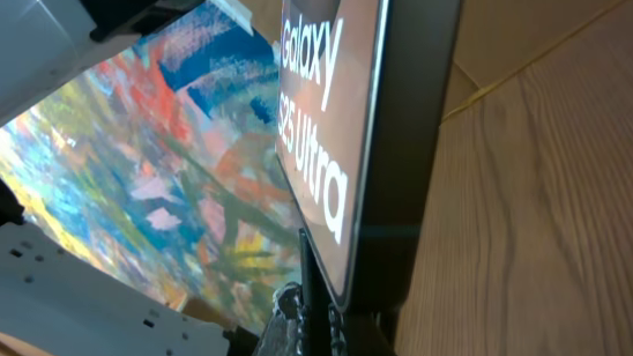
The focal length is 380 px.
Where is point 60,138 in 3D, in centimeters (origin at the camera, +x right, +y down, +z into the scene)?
(-80.6, -12.5, 115.2)

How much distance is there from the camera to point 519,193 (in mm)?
421

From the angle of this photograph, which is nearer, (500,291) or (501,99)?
(500,291)

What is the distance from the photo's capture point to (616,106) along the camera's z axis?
15.48 inches

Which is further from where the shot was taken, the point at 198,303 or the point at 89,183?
the point at 198,303

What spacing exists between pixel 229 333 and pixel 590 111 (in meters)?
0.441

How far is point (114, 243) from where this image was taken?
1.458 m

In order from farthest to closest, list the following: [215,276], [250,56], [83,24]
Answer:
[215,276] > [250,56] > [83,24]

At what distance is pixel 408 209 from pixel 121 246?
162.4 cm

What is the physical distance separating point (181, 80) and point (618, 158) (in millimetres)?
813

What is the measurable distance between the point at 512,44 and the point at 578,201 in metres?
0.339

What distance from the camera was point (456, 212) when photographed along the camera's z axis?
49.2cm

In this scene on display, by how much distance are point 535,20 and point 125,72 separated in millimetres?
866

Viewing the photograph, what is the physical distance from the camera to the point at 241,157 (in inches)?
37.58

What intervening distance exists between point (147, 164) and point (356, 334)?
1.146m

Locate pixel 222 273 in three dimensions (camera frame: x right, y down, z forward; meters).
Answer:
(-0.339, 0.342, 1.343)

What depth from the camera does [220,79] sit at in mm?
828

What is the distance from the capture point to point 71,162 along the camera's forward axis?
1215mm

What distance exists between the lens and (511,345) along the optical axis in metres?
0.311

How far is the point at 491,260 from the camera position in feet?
1.275

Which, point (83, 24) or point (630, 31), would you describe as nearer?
point (83, 24)

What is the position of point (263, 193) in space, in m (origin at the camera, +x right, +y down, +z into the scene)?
(-0.142, 0.042, 1.011)

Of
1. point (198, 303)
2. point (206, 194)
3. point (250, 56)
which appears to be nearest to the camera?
point (250, 56)
